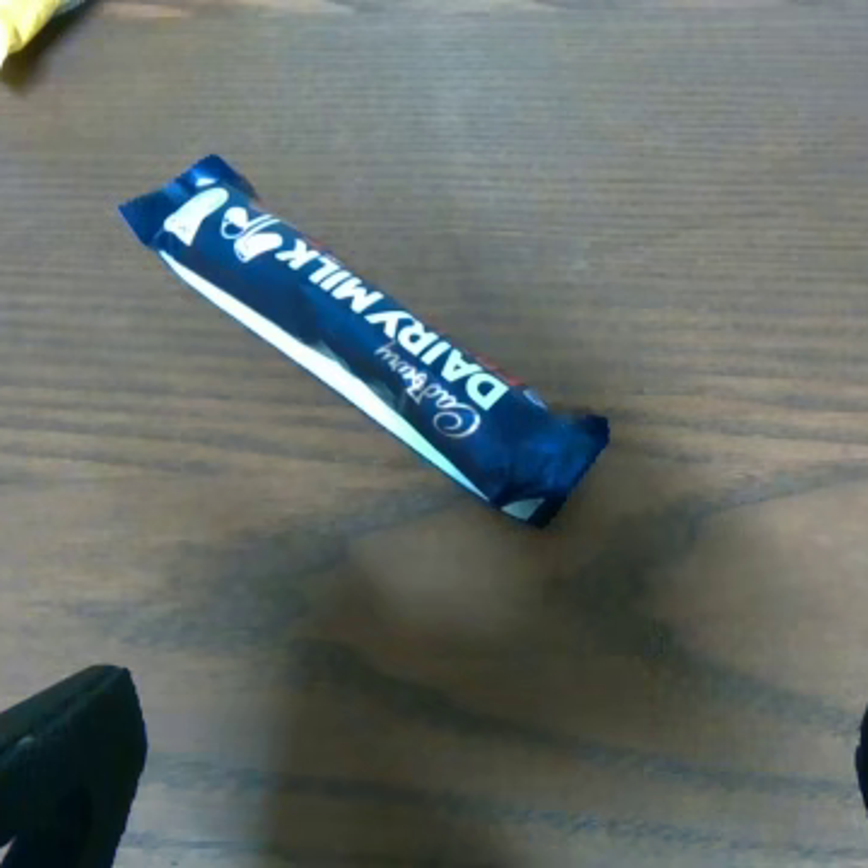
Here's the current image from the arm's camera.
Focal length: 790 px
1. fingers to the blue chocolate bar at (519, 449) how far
The gap is 10.0 centimeters.
